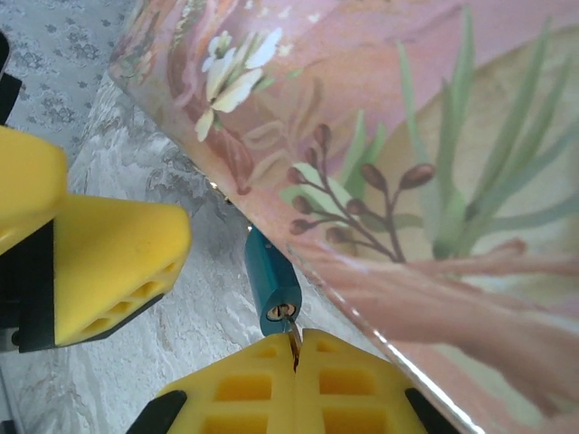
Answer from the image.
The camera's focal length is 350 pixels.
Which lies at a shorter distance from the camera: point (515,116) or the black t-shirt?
I don't see any black t-shirt in this image.
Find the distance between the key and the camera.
88 mm from the camera.
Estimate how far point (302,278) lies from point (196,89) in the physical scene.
~98 mm
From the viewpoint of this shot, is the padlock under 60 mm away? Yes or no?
no
